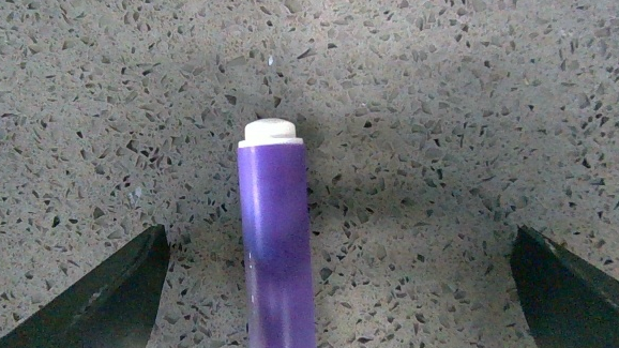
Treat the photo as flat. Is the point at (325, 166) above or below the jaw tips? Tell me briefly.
In the photo, the point at (325, 166) is above the jaw tips.
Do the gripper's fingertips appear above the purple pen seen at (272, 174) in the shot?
No.
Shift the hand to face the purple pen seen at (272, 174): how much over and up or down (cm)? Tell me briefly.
Move 1.4 cm left and 1.9 cm up.
